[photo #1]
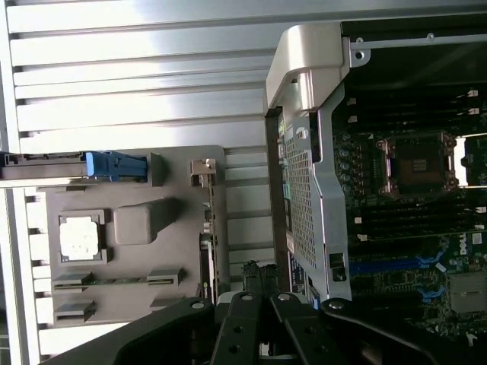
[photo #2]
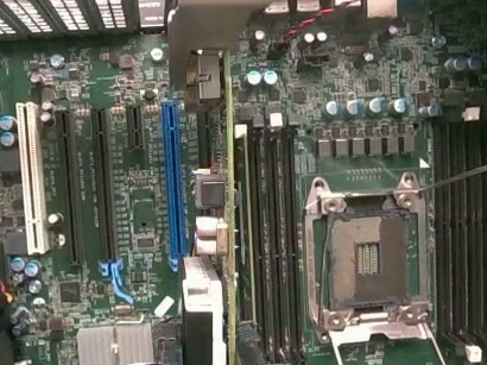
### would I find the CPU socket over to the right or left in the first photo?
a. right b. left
a

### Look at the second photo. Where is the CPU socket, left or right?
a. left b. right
b

